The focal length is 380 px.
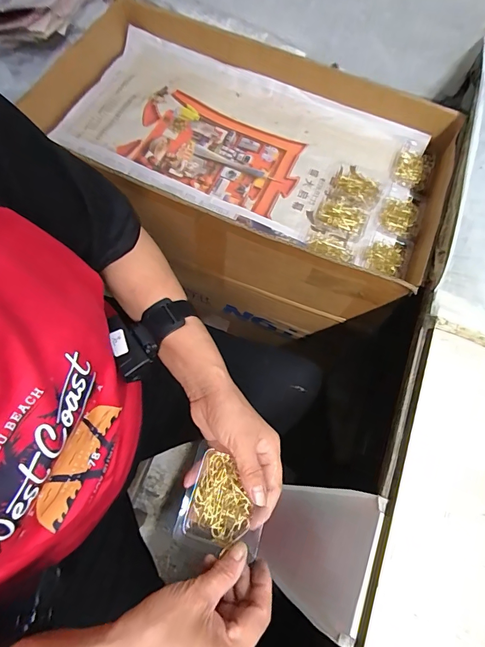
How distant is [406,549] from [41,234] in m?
0.390

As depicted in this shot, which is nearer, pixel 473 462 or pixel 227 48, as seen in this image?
pixel 473 462

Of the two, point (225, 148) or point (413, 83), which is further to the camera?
point (413, 83)

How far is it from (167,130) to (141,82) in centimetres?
11.1

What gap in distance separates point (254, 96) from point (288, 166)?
0.508ft

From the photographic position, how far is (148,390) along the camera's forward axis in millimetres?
563

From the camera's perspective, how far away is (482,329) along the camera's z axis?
0.405 m

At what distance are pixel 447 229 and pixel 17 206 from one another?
1.510ft

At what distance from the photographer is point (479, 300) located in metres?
0.417

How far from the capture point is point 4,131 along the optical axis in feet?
0.842

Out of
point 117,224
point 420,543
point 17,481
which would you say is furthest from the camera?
point 117,224

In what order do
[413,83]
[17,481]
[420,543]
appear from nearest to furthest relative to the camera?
[17,481] < [420,543] < [413,83]

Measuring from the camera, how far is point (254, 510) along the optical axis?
0.346 metres

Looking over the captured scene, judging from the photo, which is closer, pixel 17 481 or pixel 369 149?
pixel 17 481

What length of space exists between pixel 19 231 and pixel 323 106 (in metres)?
0.555

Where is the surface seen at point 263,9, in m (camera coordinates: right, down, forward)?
(0.035, -0.540, 0.648)

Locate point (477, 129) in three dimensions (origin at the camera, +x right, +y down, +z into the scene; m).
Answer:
(0.305, -0.252, 0.489)

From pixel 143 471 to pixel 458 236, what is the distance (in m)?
0.843

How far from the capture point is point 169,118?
60.7 cm

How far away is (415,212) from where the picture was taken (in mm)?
557

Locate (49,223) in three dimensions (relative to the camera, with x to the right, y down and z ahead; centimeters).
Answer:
(-14.7, -7.7, 28.7)

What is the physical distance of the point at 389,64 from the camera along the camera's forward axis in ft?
2.158

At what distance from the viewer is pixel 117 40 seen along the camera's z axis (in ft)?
2.186
